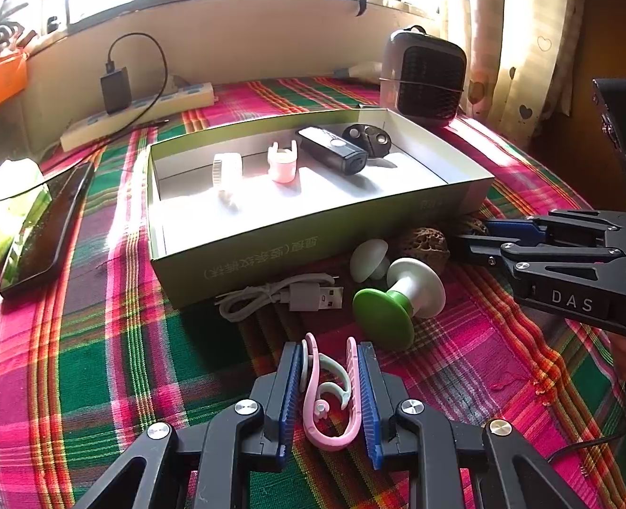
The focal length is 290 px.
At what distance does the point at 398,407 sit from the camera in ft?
0.244

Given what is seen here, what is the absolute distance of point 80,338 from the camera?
121mm

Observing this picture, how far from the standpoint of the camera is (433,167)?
10.04 inches

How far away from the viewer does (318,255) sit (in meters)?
0.160

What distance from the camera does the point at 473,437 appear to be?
6.1 centimetres

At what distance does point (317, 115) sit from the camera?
25.7 centimetres

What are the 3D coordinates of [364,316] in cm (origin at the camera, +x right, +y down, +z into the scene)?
(2.3, 2.8, 12.7)

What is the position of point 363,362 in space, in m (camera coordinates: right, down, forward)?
(0.019, 0.040, 0.102)

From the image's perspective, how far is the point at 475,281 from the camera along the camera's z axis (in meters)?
0.166

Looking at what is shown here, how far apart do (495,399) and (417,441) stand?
83 mm

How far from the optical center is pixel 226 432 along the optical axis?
0.064m

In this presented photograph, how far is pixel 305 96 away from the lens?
16.72 inches

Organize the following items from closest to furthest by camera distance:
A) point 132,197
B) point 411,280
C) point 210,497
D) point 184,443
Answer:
point 210,497
point 184,443
point 411,280
point 132,197

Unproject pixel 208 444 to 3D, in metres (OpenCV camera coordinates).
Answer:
(-0.028, 0.048, 0.059)

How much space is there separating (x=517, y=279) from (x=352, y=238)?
93 mm

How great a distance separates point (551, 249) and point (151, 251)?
192mm

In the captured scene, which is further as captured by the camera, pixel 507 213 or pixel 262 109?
pixel 262 109

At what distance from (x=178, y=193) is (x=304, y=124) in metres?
0.131

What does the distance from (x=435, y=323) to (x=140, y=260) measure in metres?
0.180

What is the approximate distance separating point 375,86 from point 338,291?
0.526 metres

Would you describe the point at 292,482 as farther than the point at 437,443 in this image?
Yes

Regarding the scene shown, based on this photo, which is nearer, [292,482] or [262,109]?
[292,482]

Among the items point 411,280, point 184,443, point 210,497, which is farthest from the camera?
point 411,280
